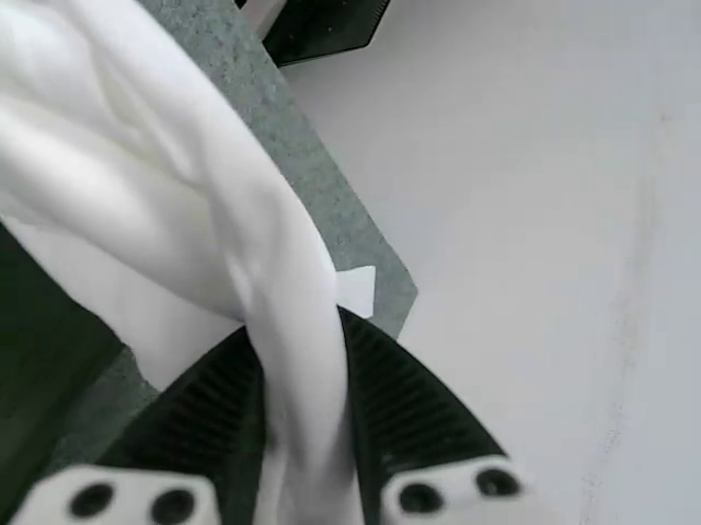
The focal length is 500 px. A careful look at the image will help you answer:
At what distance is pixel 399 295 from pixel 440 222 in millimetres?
137

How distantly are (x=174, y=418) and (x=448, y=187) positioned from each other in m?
0.63

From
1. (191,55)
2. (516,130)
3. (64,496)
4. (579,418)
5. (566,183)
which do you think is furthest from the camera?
(516,130)

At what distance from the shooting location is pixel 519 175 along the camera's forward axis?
0.65 meters

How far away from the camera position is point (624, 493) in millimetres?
393

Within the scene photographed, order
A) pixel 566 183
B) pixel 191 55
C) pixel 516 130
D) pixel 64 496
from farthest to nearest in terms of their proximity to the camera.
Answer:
1. pixel 516 130
2. pixel 566 183
3. pixel 191 55
4. pixel 64 496

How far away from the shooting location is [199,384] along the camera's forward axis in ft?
0.34

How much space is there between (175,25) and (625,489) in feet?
1.58

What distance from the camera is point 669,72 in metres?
0.64

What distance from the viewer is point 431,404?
0.10 metres

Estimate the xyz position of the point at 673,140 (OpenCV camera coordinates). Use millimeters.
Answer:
(381, -135, 579)

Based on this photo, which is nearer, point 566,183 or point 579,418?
point 579,418

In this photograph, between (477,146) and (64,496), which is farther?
(477,146)

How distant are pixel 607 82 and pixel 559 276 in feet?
1.05

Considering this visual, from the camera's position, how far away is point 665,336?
0.45 metres

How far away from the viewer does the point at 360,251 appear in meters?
0.51

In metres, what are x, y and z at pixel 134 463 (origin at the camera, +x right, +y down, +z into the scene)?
(-0.035, 0.034, 0.082)

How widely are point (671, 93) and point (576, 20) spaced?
237 mm

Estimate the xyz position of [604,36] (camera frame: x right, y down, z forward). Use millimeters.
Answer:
(381, -325, 735)

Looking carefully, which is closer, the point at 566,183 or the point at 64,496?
the point at 64,496

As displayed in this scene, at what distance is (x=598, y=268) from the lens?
523mm

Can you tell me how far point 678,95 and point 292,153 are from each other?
50.6 cm

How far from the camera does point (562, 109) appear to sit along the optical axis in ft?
2.24
